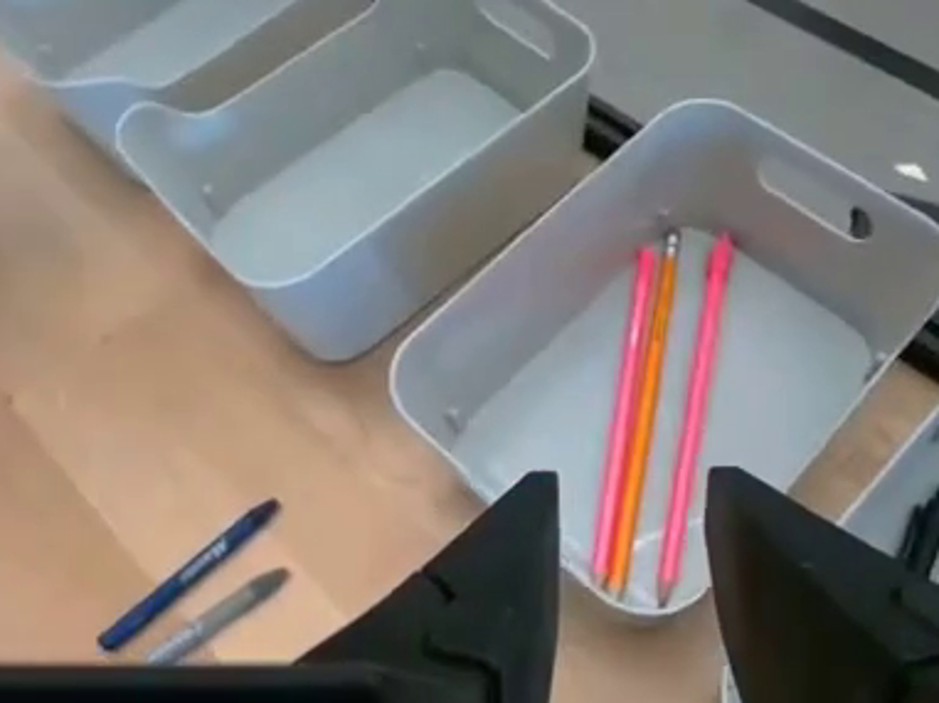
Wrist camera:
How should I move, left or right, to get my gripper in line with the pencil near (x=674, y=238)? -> right
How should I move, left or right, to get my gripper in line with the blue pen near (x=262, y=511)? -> left
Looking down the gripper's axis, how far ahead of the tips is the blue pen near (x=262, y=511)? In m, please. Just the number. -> 0.208
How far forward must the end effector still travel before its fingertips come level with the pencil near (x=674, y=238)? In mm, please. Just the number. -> 297
